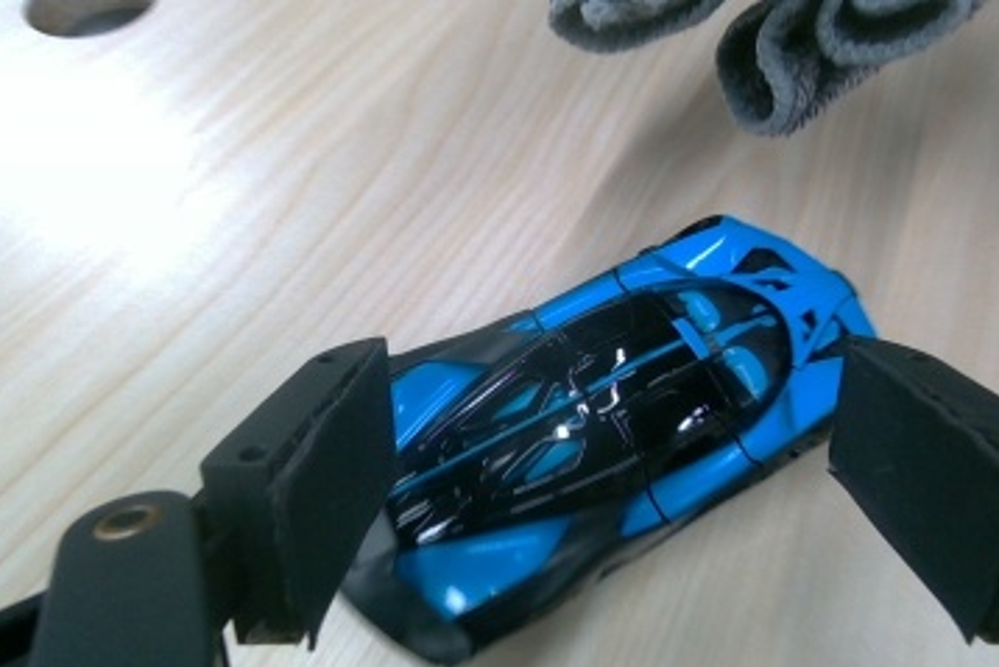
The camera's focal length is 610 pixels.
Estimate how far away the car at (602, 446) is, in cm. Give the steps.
Real size: about 6.2 cm
Edges: (524, 314), (658, 540)
Size in the image = sqrt((658 - 524)^2 + (540 - 314)^2) = 263 px
Depth = focal length * real size / size in the image = 610 * 6.2 / 263 = 14.4 cm
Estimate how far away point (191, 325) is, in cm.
17.6
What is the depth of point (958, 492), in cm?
6.9
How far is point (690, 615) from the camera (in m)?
0.14
